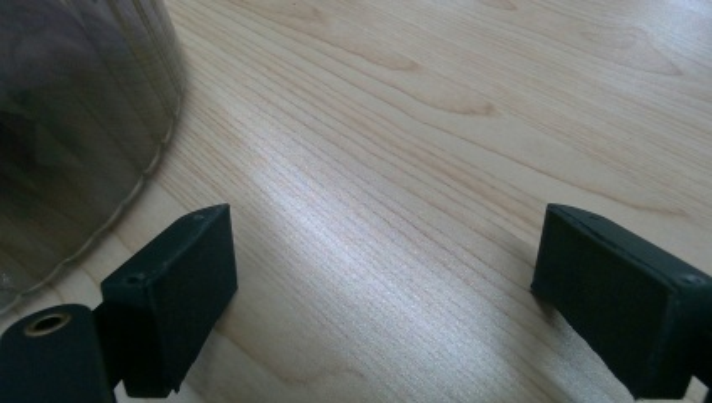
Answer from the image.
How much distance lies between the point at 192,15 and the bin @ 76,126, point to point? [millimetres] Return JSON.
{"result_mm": 89}
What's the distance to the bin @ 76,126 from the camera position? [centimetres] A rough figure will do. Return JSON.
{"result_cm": 9}
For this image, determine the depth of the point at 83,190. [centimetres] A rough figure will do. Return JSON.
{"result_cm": 10}
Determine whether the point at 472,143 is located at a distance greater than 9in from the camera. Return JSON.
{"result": false}
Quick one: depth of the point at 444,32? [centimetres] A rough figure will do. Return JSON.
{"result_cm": 15}
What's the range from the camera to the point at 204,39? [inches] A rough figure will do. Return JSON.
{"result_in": 6}
